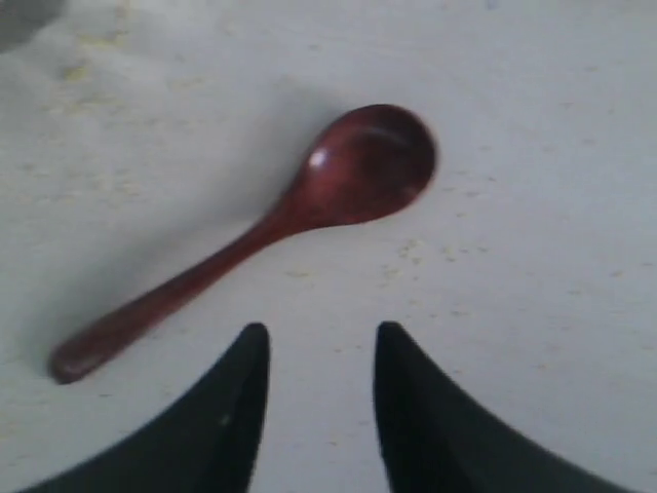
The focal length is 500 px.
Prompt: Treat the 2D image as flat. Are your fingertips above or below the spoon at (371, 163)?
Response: Below.

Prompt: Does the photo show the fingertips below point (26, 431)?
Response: No.

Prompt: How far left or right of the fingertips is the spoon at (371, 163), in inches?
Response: Right: 0.8 inches.

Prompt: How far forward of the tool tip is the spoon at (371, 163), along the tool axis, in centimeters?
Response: 9.1 centimeters.

